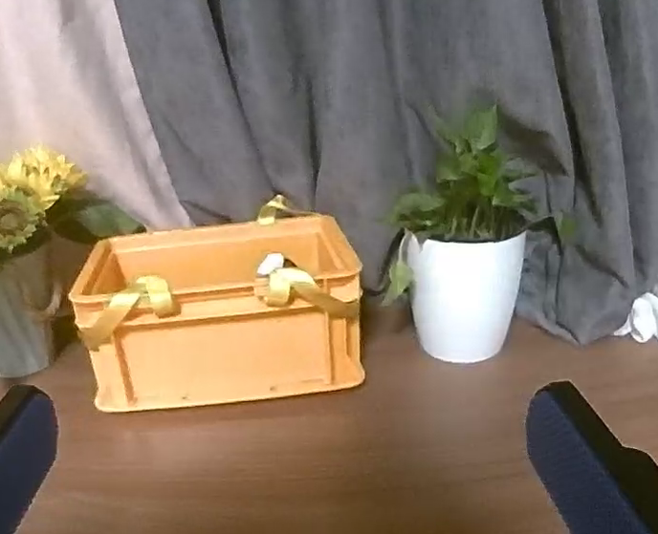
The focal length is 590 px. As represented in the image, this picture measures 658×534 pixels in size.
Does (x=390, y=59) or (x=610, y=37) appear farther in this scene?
(x=390, y=59)

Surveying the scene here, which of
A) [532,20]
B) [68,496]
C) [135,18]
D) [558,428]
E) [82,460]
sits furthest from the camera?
[135,18]

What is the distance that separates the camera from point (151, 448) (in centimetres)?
53.9

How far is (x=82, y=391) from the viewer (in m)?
0.63

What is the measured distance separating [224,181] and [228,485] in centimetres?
39.1

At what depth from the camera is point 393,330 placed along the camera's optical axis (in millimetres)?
749

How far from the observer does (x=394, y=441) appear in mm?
542

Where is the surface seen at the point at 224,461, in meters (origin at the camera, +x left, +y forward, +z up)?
(0.095, 0.525, -0.184)

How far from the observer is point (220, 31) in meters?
0.66

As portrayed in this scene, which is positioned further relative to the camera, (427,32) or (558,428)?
(427,32)

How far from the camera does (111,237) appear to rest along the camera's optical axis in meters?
0.70

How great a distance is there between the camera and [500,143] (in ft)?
2.22

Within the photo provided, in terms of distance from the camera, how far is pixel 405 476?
0.50 metres

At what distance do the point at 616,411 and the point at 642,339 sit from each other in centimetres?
15.6

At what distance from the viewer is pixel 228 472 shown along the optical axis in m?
0.51

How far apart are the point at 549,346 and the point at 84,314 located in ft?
1.73

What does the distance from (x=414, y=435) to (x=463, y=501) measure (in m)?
0.10

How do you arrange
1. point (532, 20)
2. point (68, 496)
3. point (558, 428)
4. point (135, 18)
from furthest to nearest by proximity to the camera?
1. point (135, 18)
2. point (532, 20)
3. point (68, 496)
4. point (558, 428)

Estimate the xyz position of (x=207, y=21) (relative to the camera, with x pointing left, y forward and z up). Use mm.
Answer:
(140, 632, 284)

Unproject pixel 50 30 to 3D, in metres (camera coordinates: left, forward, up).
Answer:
(0.338, 0.618, 0.285)

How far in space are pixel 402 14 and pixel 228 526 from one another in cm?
60.8

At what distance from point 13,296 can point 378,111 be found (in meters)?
0.47
